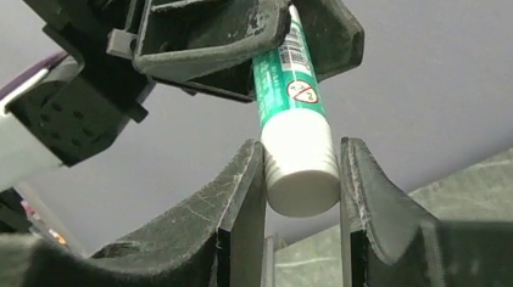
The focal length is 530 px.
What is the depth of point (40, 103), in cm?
32.2
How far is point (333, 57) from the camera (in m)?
0.173
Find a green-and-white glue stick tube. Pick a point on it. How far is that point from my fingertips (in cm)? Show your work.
Where the fingertips would meet: at (308, 147), depth ≈ 14.9 cm
Green-and-white glue stick tube: at (302, 180), depth ≈ 13.0 cm
Ahead = object depth - fingertip depth = 13.0 - 14.9 = -1.9 cm
Right of the fingertips ≈ -0.1 cm
Down from the fingertips ≈ 0.6 cm
Total distance = √(ahead² + right² + down²) = √((-1.9)² + (-0.1)² + 0.6²) = 2.0 cm
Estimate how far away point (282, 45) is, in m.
0.162
